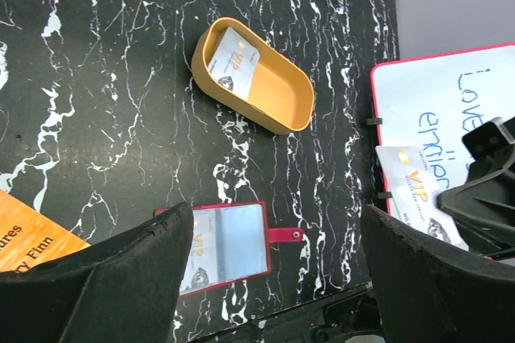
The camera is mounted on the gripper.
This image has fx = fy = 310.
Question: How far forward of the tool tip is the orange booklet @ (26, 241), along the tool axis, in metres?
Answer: Around 0.041 m forward.

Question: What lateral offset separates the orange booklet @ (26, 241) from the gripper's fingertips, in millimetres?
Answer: From here, 215 mm to the left.

